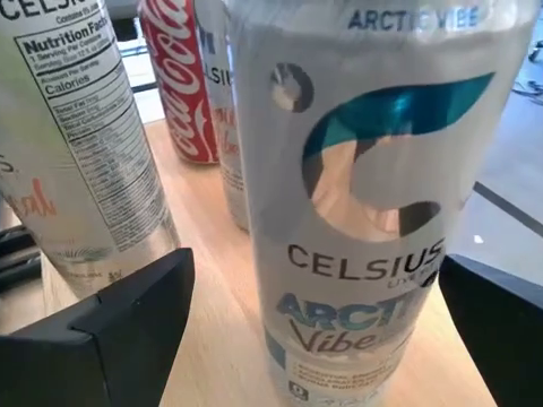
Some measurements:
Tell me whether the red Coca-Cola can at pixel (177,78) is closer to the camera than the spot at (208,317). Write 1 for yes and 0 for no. 0
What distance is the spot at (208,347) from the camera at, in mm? 173mm or so.
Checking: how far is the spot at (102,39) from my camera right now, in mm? I'd say 117mm.
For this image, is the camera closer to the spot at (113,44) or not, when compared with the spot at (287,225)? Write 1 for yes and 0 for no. 0
